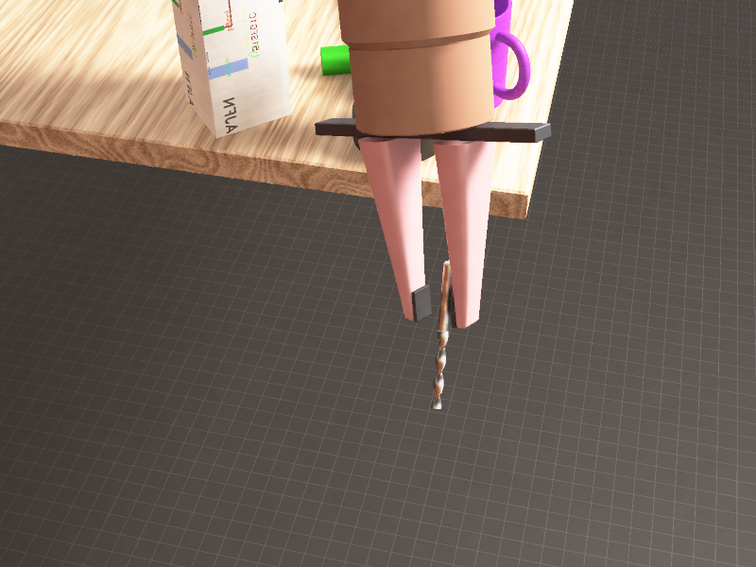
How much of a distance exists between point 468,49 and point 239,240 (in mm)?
1607

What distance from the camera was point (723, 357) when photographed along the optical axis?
1.810m

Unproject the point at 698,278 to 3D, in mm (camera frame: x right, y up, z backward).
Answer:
(569, 9, -1951)

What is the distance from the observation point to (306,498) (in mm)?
1612

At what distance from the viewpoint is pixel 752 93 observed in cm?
237.8

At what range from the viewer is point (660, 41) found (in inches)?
99.90

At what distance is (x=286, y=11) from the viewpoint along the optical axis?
3.691ft

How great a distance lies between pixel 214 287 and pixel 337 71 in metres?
0.974

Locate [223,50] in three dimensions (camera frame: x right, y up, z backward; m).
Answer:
(-0.128, 0.193, -0.912)

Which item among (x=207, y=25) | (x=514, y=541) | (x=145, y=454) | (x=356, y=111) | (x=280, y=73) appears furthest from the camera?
(x=145, y=454)

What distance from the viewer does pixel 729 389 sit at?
69.25 inches

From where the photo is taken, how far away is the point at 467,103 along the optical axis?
462 mm

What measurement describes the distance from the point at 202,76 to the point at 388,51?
0.511m

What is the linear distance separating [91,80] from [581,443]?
3.194 ft

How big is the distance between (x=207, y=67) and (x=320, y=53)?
15.2 centimetres

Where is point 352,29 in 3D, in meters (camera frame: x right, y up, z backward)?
(-0.010, 0.106, -0.459)

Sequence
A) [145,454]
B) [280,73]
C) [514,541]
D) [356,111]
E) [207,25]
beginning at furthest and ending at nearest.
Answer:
[145,454], [514,541], [280,73], [207,25], [356,111]

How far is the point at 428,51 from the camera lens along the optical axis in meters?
0.450

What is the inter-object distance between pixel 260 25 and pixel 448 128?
495 millimetres

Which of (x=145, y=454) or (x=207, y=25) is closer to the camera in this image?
(x=207, y=25)

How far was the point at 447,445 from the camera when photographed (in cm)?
168.2

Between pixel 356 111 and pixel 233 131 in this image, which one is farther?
pixel 233 131

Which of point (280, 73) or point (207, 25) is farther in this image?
point (280, 73)
